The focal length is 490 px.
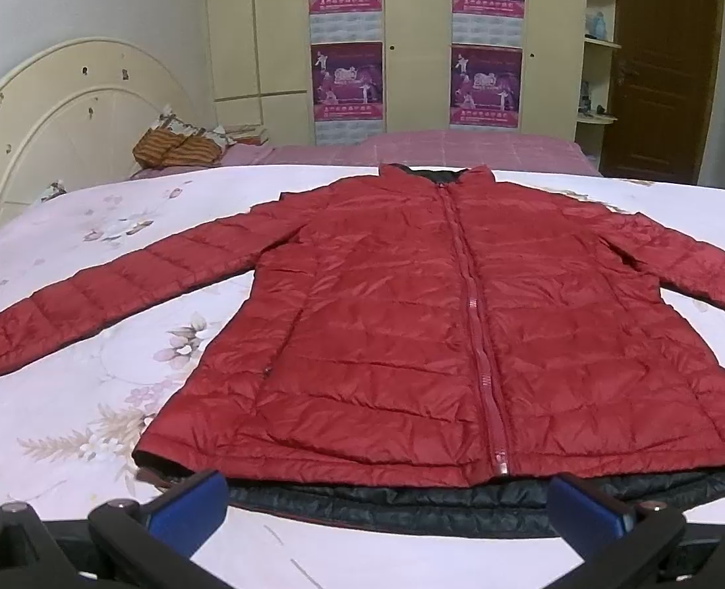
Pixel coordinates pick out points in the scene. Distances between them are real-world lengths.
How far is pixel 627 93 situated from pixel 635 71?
0.169m

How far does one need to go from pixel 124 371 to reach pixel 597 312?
44.1cm

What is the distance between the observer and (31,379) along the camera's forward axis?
39.7 cm

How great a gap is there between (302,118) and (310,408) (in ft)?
8.473

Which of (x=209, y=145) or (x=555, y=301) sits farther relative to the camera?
(x=209, y=145)

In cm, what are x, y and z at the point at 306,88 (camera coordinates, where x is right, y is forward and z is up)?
(-31.8, 257.1, 114.5)

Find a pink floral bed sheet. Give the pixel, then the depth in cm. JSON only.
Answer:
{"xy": [6, 439], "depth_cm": 32.8}

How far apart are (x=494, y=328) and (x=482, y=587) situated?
23.0 centimetres

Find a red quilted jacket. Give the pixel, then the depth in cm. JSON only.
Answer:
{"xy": [455, 334], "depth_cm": 40.2}

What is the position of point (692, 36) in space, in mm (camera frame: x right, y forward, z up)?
(2141, 2444, 1834)

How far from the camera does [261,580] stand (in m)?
0.235

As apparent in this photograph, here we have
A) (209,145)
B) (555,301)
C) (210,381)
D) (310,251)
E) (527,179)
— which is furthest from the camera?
(209,145)

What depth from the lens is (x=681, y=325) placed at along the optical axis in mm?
413

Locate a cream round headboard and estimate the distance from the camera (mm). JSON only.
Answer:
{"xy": [65, 130], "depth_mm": 1382}

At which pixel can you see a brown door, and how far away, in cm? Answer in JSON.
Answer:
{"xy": [666, 57], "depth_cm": 257.3}

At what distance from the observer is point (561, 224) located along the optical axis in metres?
0.620

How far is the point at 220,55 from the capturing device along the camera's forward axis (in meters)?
2.468

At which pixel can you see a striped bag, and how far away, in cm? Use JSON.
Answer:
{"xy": [171, 146], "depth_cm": 188.6}

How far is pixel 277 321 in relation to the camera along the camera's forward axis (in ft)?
1.462

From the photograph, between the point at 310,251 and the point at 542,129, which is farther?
the point at 542,129

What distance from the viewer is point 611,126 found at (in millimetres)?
2886

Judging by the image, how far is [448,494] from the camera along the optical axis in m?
0.269
